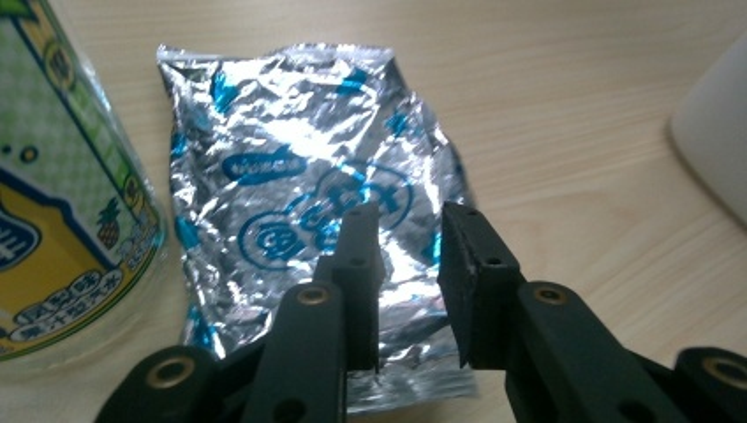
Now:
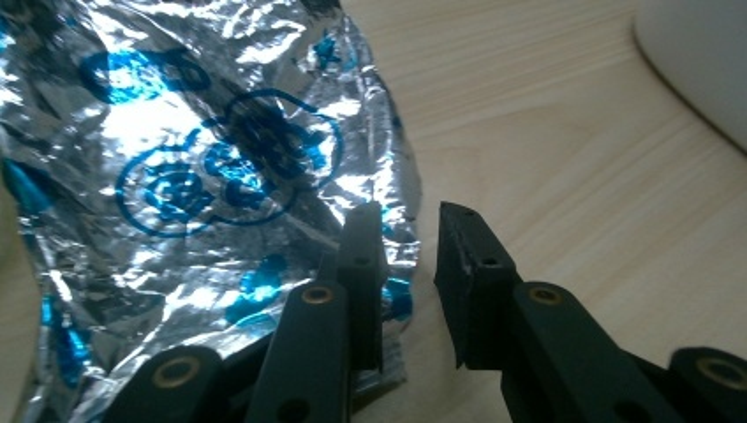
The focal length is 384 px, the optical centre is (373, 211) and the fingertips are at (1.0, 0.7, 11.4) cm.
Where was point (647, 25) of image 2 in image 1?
[684, 124]
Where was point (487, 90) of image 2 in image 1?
[545, 173]
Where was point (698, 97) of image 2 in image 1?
[728, 197]
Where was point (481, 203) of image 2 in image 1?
[545, 272]
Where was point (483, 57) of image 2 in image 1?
[541, 142]
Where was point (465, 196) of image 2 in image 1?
[531, 265]
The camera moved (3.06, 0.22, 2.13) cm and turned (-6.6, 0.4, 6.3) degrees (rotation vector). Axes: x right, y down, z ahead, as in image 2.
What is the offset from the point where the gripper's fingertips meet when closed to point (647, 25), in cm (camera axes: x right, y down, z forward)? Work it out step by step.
Same point in image 1: (684, 124)
Lens distortion: small
With the camera's turn undone = (684, 124) rotated by (6.6, -0.4, -6.3) degrees = (677, 42)
Shift in x = 677 - 647 = 30 px
Pixels from centre = 677 - 373 = 304 px
Depth = (focal length * move right - pixels from centre * move ahead) / shift = (384 * 3.06 - 304 * 2.13) / 30 = (1175.04 - 647.52) / 30 = 527.52 / 30 = 17.6 cm
Right of the camera ~ 12.7 cm
Down from the camera ~ -8.7 cm
From the fingertips = (right, down, depth) - fingertips = (12.7, -8.7, 17.6) - (1.0, 0.7, 11.4) = (11.7, -9.4, 6.2) cm
Would the fingertips close on that exact spot? no
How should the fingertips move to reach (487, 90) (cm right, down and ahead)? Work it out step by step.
Same point in image 1: (545, 173)
Lens distortion: small
With the camera's turn undone = (545, 173) rotated by (6.6, -0.4, -6.3) degrees = (538, 109)
Shift in x = 538 - 487 = 51 px
Pixels from centre = 538 - 373 = 165 px
Depth = (focal length * move right - pixels from centre * move ahead) / shift = (384 * 3.06 - 165 * 2.13) / 51 = (1175.04 - 351.45) / 51 = 823.59 / 51 = 16.1 cm
Right of the camera = (x - centre x) * depth / focal length = (487 - 373) * 16.1 / 384 = 4.8 cm
Down from the camera = (y - centre y) * depth / focal length = (90 - 211) * 16.1 / 384 = -5.1 cm
From the fingertips = (right, down, depth) - fingertips = (4.8, -5.1, 16.1) - (1.0, 0.7, 11.4) = (3.8, -5.8, 4.7) cm
Would the fingertips close on that exact spot? no
